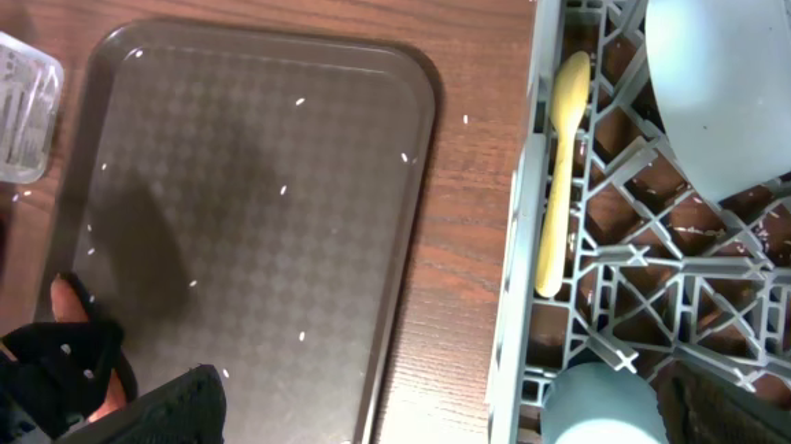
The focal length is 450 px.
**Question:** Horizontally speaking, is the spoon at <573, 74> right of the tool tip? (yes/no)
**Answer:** Yes

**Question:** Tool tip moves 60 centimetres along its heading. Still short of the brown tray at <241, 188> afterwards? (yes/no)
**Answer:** No

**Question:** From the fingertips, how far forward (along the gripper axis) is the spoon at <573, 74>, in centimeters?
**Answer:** Roughly 22.7 centimetres.

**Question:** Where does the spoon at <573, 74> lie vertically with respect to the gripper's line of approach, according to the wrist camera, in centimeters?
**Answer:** A correction of 4.9 centimetres up.

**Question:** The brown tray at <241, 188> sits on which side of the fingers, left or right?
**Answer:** Left, as far as I can tell.

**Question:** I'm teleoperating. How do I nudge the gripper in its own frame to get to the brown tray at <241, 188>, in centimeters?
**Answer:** The gripper should go 15.4 centimetres left, 3.8 centimetres down and 26.3 centimetres forward.

